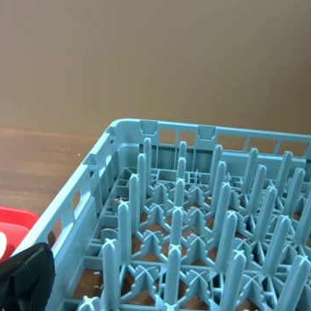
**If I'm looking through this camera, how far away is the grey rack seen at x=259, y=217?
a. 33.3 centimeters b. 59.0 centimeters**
a. 33.3 centimeters

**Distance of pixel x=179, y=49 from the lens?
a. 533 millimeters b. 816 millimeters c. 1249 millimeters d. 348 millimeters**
a. 533 millimeters

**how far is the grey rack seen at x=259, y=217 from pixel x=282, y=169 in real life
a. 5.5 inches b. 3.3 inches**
a. 5.5 inches

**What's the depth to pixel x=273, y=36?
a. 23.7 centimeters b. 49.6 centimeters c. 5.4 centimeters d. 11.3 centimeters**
b. 49.6 centimeters

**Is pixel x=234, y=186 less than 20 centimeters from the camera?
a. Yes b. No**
b. No

